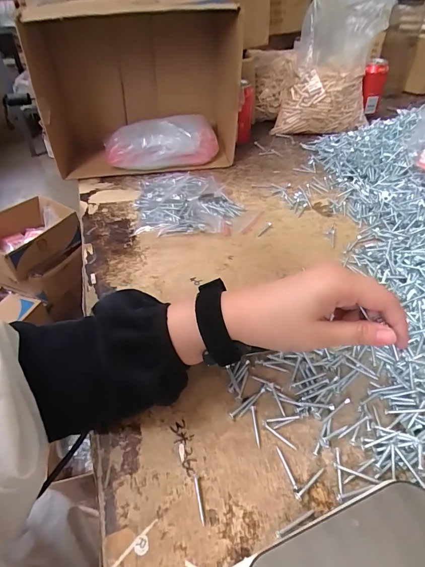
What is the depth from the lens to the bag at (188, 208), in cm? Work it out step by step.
Edges: (136, 211), (242, 208)
Actual span across the view ≈ 16.5 cm
Apparent span = √((242 − 136)² + (211 − 208)²) = 106 px
Focal length ≈ 350 px
Depth = focal length × actual span / apparent span = 350 × 16.5 / 106 = 54.5 cm
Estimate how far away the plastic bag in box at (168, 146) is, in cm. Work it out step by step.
Edges: (105, 150), (216, 137)
Actual span across the view ≈ 20.6 cm
Apparent span = √((216 − 105)² + (150 − 137)²) = 112 px
Depth = focal length × actual span / apparent span = 350 × 20.6 / 112 = 64.4 cm
